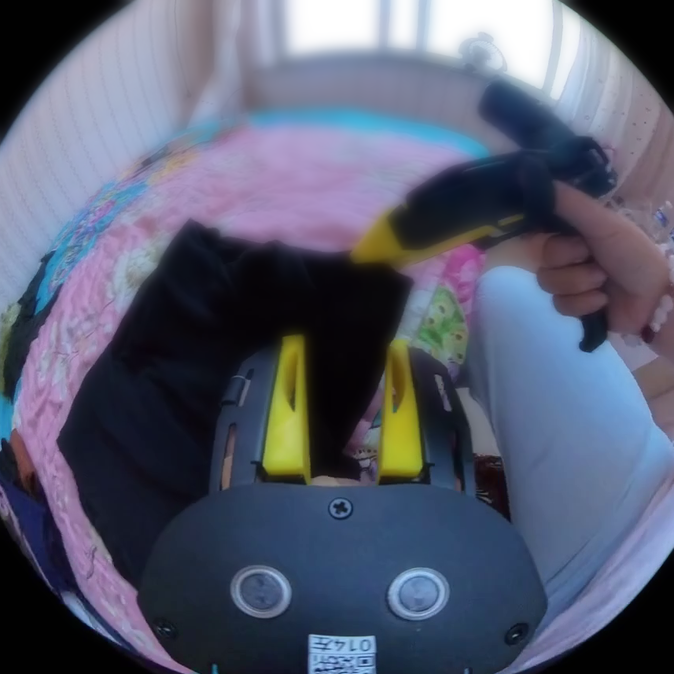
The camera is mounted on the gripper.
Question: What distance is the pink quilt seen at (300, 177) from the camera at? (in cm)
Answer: approximately 49.6 cm

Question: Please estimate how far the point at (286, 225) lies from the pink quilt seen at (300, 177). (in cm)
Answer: approximately 22.6 cm

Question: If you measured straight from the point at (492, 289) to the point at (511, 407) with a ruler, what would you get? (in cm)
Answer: approximately 21.2 cm

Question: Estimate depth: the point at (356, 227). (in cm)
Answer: approximately 38.3 cm

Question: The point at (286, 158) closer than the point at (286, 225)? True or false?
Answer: false

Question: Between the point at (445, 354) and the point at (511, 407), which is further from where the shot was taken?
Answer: the point at (445, 354)

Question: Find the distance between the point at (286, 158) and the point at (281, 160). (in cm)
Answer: approximately 2.6 cm

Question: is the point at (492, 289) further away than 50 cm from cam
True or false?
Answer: false

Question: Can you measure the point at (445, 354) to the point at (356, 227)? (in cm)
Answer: approximately 28.1 cm

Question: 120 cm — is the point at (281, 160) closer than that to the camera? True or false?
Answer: true

